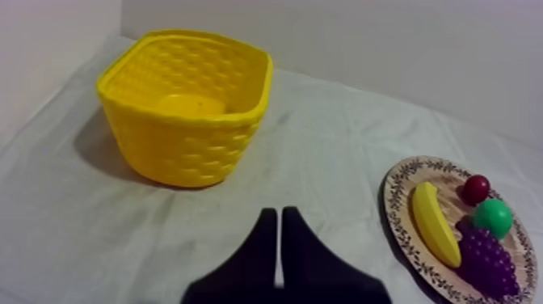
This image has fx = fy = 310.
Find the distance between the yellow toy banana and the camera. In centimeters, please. Approximately 36.8 centimeters.
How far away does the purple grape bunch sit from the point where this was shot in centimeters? Approximately 31.4 centimeters.
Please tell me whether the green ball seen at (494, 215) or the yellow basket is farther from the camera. The yellow basket.
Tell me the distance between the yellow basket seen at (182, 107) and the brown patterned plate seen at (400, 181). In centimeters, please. Approximately 36.6 centimeters.
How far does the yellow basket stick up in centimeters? Approximately 11.5 centimeters.
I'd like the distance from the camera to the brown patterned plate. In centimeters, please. Approximately 46.1 centimeters.
